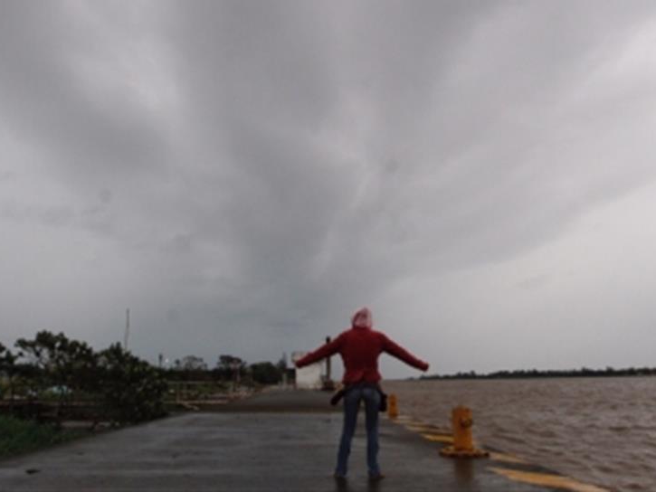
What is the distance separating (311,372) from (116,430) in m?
49.7

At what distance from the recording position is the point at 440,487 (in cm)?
649

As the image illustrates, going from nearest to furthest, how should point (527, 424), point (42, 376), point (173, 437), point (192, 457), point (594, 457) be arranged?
point (192, 457)
point (173, 437)
point (594, 457)
point (42, 376)
point (527, 424)

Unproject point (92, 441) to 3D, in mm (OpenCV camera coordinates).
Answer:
(-4496, 3761, 11844)

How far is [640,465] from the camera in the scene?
1802 centimetres

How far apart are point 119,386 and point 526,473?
1842cm

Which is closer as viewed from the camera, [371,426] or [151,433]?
[371,426]

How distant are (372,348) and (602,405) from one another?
55857 mm

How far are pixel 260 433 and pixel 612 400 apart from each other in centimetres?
6580

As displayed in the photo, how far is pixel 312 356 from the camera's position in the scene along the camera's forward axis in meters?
7.34

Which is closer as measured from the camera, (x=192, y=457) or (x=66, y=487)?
(x=66, y=487)

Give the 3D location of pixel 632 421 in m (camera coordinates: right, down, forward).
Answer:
(17.95, 10.43, 35.66)

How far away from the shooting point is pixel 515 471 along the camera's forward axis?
7.60 m

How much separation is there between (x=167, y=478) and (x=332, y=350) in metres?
2.45

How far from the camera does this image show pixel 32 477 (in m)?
7.25

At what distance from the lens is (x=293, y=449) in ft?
34.2

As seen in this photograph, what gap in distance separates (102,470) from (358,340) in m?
3.80

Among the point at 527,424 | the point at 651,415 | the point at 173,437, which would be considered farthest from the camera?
the point at 651,415

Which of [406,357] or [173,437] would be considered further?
[173,437]

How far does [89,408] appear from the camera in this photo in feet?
83.8

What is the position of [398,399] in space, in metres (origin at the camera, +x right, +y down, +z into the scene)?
(8.32, 18.12, 71.84)

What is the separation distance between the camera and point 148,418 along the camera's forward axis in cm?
2248

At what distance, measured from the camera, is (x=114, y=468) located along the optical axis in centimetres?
812
